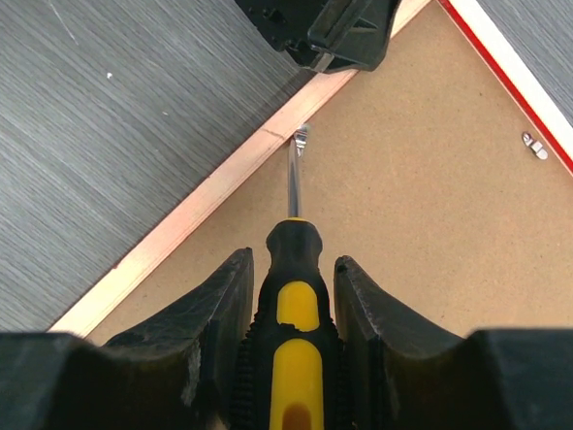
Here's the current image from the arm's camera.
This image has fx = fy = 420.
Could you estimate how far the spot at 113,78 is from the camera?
The depth is 0.24 m.
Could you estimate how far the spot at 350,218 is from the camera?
The depth is 0.26 m.
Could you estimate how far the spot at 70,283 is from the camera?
The depth is 0.24 m.
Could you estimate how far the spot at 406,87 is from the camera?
The depth is 0.27 m.
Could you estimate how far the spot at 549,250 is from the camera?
The depth is 0.29 m.
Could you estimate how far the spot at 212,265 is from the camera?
The depth is 0.25 m.
